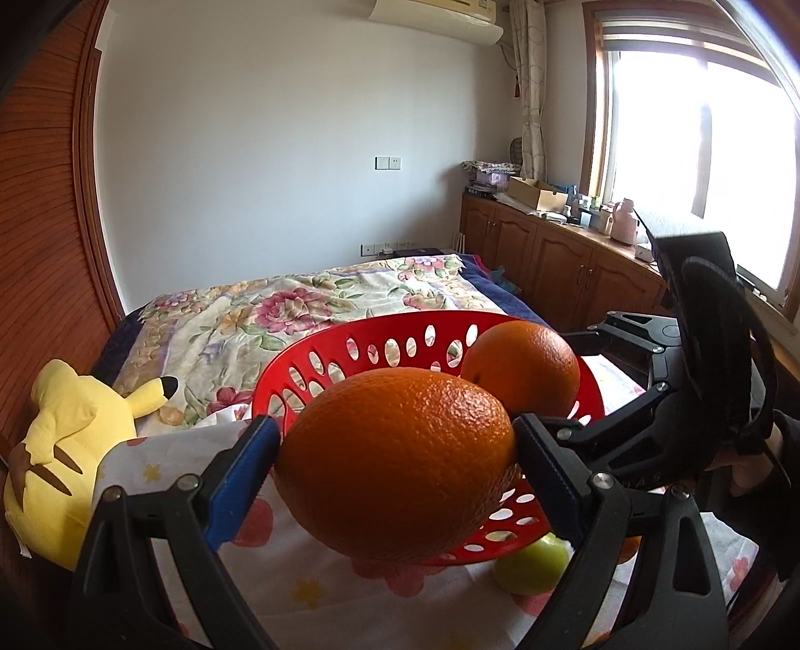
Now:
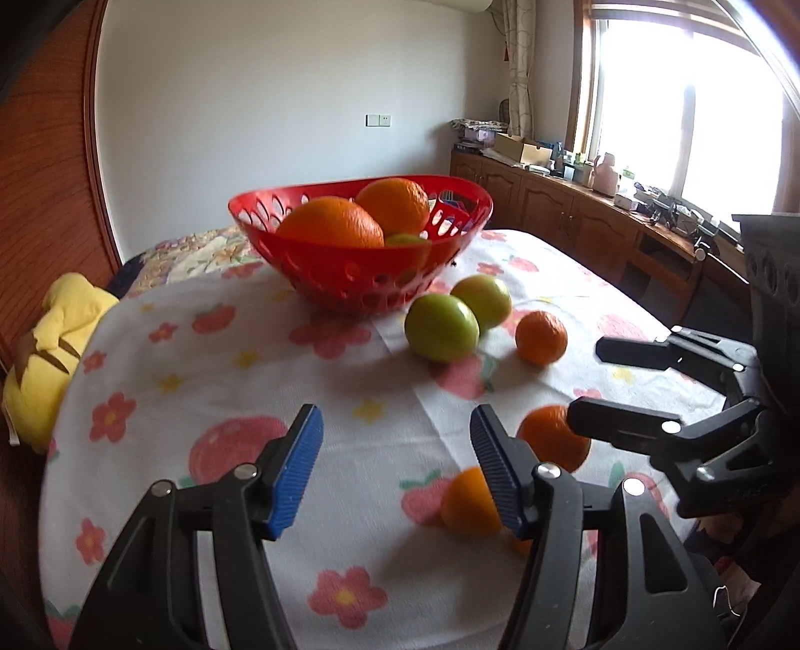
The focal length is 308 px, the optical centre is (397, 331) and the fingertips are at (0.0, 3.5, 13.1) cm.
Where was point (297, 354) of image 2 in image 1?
[369, 592]
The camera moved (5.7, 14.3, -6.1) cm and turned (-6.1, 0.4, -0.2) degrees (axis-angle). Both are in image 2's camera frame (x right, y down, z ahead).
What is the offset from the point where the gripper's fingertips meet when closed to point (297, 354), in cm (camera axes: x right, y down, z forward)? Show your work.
Same point in image 1: (369, 592)
Lens distortion: too large to triangulate
Estimated depth ≈ 23.4 cm
Right of the camera ≈ -7.9 cm
Down from the camera ≈ 1.8 cm
Offset = (right, down, depth) - fingertips = (-7.9, 1.8, 23.4) - (0.0, 3.5, 13.1) = (-7.9, -1.7, 10.3) cm
Between the fingers? no
